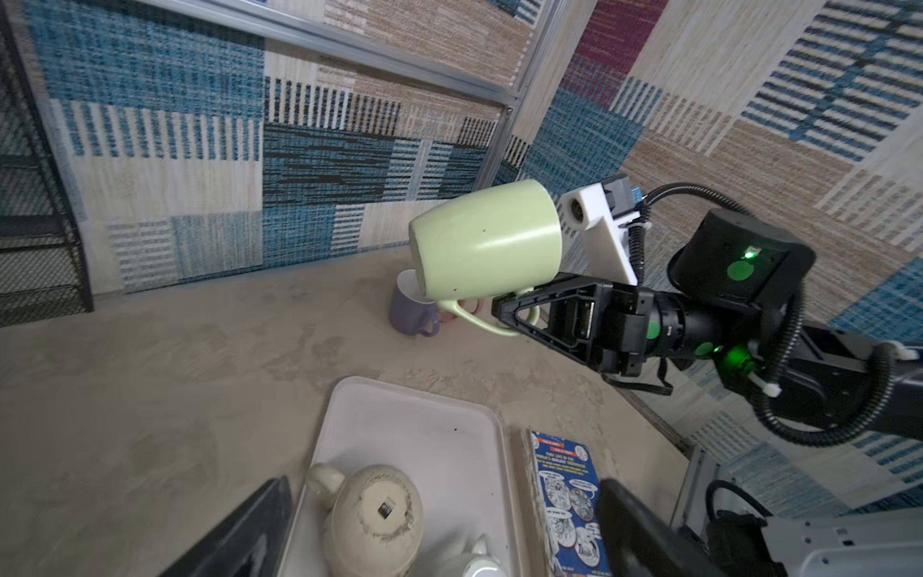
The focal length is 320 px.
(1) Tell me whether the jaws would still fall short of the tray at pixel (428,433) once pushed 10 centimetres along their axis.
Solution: yes
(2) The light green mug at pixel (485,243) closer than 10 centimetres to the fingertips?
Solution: no
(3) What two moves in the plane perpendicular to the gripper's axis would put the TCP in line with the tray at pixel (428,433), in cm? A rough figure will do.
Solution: 2 centimetres to the left, then 32 centimetres down
